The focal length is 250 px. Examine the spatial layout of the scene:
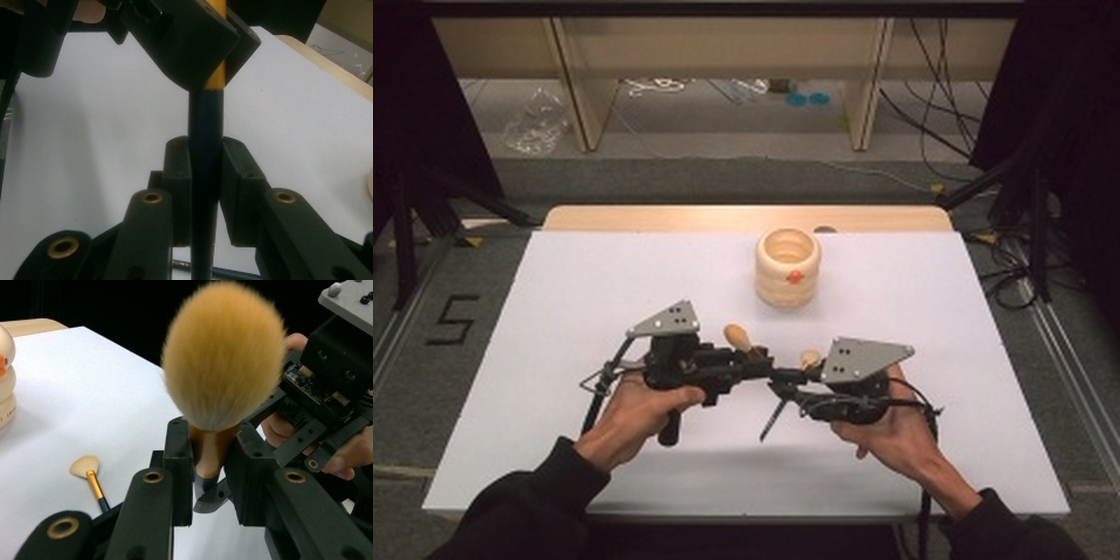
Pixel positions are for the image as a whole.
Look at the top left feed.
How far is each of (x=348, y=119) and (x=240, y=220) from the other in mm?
355

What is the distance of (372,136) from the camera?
337 mm

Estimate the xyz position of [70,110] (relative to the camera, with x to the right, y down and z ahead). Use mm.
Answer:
(-138, -35, 297)

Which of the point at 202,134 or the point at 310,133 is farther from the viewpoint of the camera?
the point at 310,133

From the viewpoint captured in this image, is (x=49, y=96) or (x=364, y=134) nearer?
(x=49, y=96)

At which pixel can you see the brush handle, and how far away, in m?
(203, 145), 0.084 m

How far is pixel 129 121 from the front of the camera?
296mm

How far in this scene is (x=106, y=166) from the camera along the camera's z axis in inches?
9.63

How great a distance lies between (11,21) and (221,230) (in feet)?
4.54

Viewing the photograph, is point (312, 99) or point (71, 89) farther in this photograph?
point (312, 99)

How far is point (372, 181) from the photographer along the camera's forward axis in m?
0.25

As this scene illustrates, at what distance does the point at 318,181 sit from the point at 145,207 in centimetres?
25.2

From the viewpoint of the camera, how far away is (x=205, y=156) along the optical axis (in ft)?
0.28

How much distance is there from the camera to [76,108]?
29.9cm

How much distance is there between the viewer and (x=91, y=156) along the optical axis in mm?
251

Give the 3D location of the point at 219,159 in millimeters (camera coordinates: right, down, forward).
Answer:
(11, 7, 88)

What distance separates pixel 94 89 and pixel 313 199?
0.29 meters

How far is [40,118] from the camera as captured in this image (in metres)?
0.28
